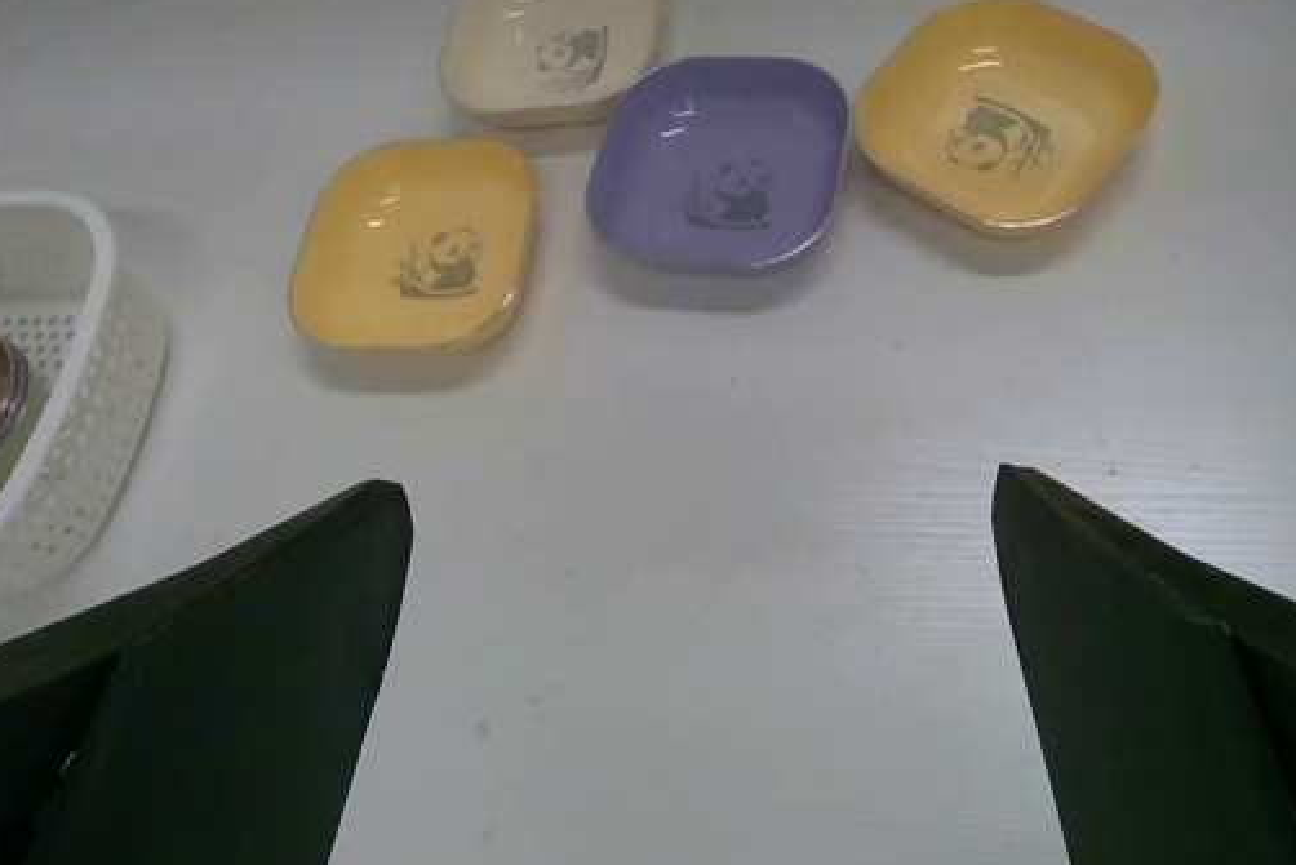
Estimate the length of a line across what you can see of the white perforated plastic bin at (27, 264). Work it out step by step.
Actual span ≈ 22.4 cm
Edge pixels: (36, 194), (36, 584)
Apparent span = 584 − 194 = 390 px
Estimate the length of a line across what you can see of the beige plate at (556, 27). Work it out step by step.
Actual span ≈ 13.9 cm
Edge pixels: (450, 33), (659, 33)
Apparent span = 659 − 450 = 209 px
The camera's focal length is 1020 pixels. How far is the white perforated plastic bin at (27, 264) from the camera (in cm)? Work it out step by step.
Depth = focal length × actual span / apparent span = 1020 × 22.4 / 390 = 58.6 cm
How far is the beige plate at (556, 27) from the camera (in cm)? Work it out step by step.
Depth = focal length × actual span / apparent span = 1020 × 13.9 / 209 = 67.8 cm
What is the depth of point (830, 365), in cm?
53.4
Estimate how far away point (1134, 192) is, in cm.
54.8
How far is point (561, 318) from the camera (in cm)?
57.9
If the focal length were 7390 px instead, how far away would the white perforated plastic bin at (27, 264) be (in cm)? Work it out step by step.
Depth = focal length × actual span / apparent span = 7390 × 22.4 / 390 = 424.5 cm
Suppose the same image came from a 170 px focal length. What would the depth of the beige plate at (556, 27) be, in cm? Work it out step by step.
Depth = focal length × actual span / apparent span = 170 × 13.9 / 209 = 11.3 cm
